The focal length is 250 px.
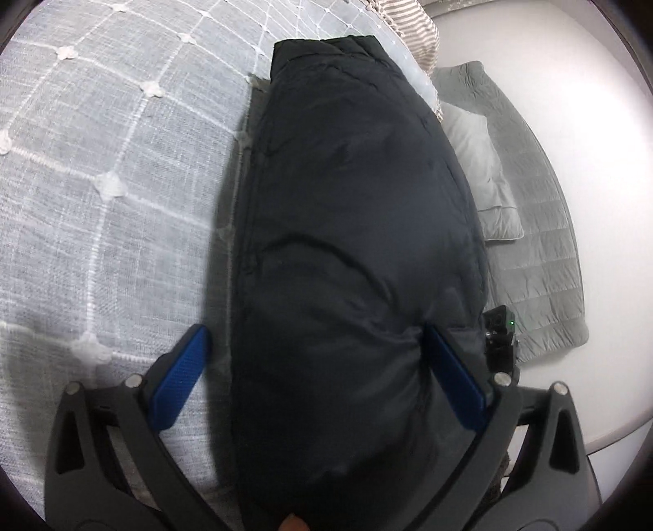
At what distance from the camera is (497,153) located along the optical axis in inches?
35.43

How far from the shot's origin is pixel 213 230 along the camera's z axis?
11.6 centimetres

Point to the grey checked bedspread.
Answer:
(102,163)

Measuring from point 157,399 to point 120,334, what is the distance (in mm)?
30

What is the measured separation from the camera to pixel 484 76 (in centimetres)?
95.6

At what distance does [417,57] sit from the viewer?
2.083 ft

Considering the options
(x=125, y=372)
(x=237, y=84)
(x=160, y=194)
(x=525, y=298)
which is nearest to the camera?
(x=125, y=372)

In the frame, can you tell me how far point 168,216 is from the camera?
97 mm

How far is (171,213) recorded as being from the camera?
0.321 feet

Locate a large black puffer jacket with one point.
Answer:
[350,228]

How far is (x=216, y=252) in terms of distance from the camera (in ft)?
0.379

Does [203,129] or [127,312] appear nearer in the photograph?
[127,312]

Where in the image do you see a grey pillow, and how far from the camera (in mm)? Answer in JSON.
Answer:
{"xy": [482, 172], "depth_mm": 830}

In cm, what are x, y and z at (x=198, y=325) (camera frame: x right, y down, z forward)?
(-5.2, 2.8, 9.8)

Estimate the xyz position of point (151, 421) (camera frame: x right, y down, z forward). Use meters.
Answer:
(-0.052, 0.050, 0.053)

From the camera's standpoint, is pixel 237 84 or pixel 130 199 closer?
pixel 130 199

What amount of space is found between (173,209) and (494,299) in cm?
113.4

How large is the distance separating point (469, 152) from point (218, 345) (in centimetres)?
111.3

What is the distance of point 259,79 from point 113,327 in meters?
0.201

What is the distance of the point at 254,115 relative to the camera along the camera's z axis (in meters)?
0.154
